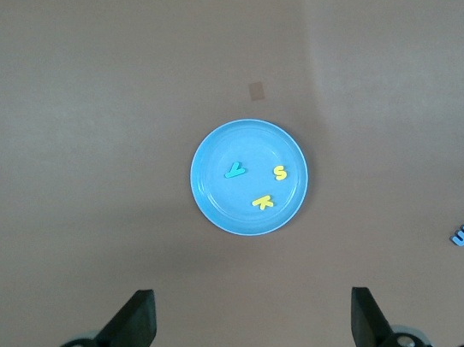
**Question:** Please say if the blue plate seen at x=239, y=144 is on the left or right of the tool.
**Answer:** Left.

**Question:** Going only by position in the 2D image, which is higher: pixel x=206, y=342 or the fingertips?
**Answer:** The fingertips.

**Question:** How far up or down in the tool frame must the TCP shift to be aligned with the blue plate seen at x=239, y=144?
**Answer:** 6.9 cm up.

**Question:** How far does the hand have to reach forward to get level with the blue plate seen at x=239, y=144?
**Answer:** 41.4 cm.

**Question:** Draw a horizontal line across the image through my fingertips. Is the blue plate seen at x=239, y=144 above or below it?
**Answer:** Above.

